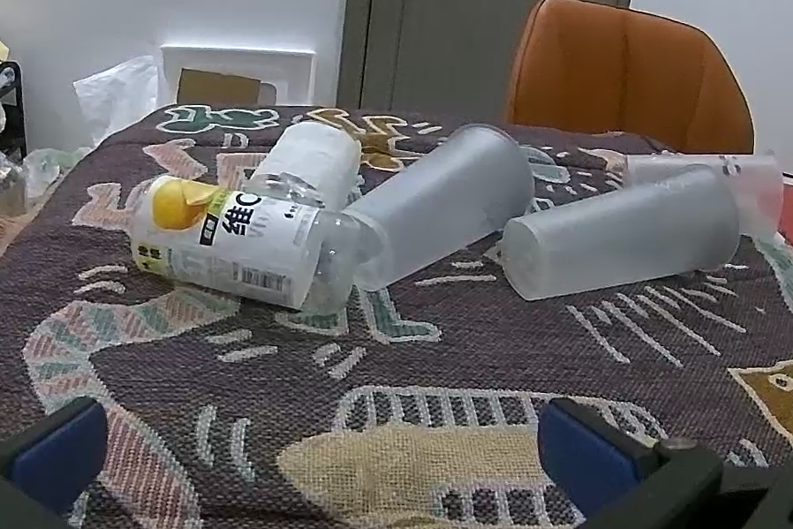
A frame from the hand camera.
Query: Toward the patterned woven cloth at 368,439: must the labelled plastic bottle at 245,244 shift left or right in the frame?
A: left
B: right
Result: B
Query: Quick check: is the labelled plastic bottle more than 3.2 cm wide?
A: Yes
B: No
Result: A
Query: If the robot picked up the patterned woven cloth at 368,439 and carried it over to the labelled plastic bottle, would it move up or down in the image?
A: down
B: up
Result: B
